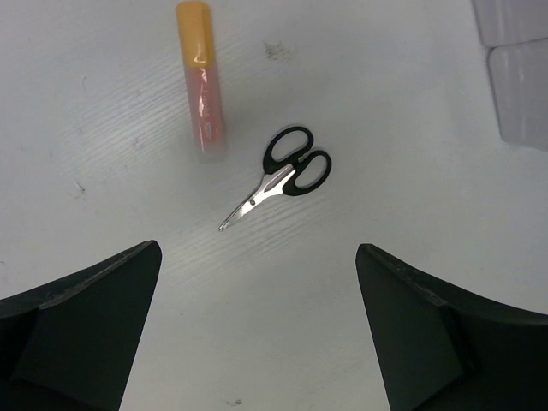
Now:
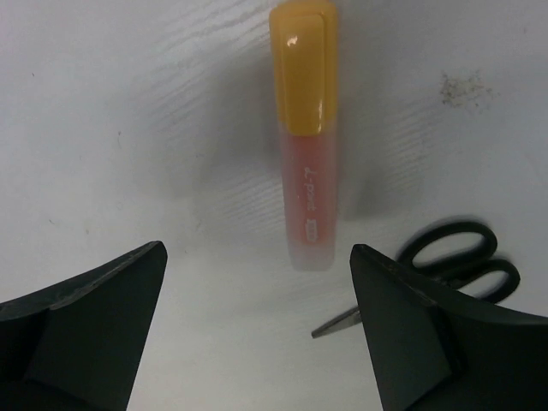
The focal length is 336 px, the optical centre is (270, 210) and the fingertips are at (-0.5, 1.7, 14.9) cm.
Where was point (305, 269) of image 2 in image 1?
[207, 162]
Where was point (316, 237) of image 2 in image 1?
[211, 135]
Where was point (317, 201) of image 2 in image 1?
[209, 110]
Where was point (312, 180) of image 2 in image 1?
[205, 96]
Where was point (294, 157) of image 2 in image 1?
[193, 81]
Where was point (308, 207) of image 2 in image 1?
[204, 114]
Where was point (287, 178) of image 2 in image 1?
[190, 96]
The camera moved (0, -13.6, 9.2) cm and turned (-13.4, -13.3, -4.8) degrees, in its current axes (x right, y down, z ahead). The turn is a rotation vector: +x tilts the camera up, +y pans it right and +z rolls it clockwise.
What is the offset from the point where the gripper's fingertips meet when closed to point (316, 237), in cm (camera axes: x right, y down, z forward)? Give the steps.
Same point in image 1: (211, 135)
Lens distortion: small
Corrected for the turn = (211, 135) rotated by (13.4, 13.3, 4.8) degrees = (299, 46)
Disparity in y = 46 - 237 = -191 px
Pixels from centre = 46 - 210 = -164 px
Depth = (focal length * move down - pixels from centre * move ahead) / disparity = (336 * (-13.6) - (-164) * 9.2) / (-191) = (-4569.6 - (-1508.8)) / (-191) = -3060.8 / (-191) = 16.0 cm
Right of the camera = (x - centre x) * depth / focal length = (316 - 270) * 16.0 / 336 = 2.2 cm
Down from the camera = (y - centre y) * depth / focal length = (237 - 210) * 16.0 / 336 = 1.3 cm
From the fingertips = (right, down, depth) - fingertips = (2.2, 1.3, 16.0) - (-0.5, 1.7, 14.9) = (2.7, -0.4, 1.1) cm
Between the fingers? maybe
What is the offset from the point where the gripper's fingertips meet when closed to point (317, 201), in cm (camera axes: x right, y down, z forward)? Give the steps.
Same point in image 1: (209, 110)
Lens distortion: small
Corrected for the turn = (209, 110) rotated by (13.4, 13.3, 4.8) degrees = (299, 16)
Disparity in y = 16 - 201 = -185 px
Pixels from centre = 16 - 210 = -194 px
Depth = (focal length * move down - pixels from centre * move ahead) / disparity = (336 * (-13.6) - (-194) * 9.2) / (-185) = (-4569.6 - (-1784.8)) / (-185) = -2784.8 / (-185) = 15.1 cm
Right of the camera = (x - centre x) * depth / focal length = (317 - 270) * 15.1 / 336 = 2.1 cm
Down from the camera = (y - centre y) * depth / focal length = (201 - 210) * 15.1 / 336 = -0.4 cm
From the fingertips = (right, down, depth) - fingertips = (2.1, -0.4, 15.1) - (-0.5, 1.7, 14.9) = (2.6, -2.1, 0.2) cm
Between the fingers? no
